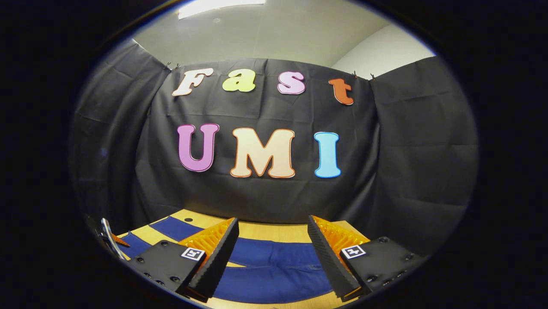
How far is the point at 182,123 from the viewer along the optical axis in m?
0.709

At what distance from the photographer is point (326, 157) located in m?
0.770

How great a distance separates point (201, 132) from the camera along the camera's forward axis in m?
0.721

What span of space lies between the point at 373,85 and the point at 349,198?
3.493 ft

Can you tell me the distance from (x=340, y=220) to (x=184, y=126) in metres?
1.247

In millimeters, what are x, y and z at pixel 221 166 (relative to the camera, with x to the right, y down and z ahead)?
(-296, 74, 734)

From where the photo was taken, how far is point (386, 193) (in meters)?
0.697

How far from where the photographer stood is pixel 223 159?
2.415ft

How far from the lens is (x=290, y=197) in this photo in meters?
0.750

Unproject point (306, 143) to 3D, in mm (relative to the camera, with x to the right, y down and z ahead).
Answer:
(187, -70, 769)

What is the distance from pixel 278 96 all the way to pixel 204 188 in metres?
0.770

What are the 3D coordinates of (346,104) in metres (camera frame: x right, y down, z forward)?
(0.502, -0.402, 0.804)

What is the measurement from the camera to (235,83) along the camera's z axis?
0.770 m

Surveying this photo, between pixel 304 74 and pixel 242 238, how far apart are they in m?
1.210

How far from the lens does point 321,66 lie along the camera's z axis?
0.833 metres

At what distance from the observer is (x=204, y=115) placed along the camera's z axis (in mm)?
729

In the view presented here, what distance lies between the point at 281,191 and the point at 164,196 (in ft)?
2.643

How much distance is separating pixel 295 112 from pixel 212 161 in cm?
58.7
